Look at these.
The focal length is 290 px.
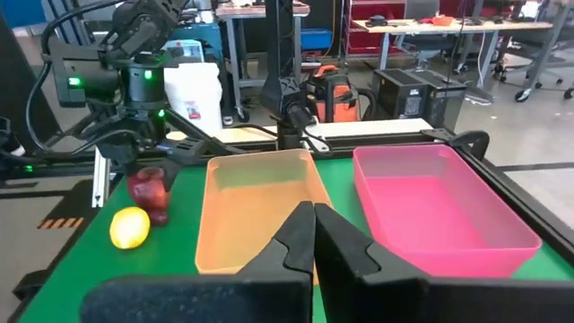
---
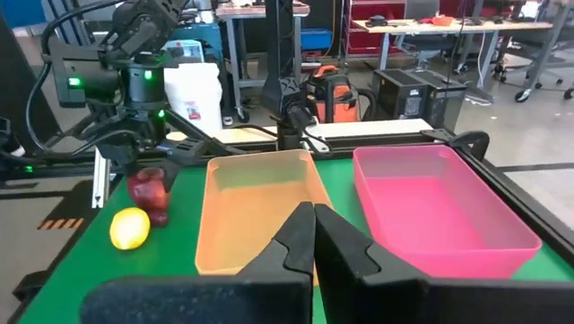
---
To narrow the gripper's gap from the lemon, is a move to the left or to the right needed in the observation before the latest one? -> left
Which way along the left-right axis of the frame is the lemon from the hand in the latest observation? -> left
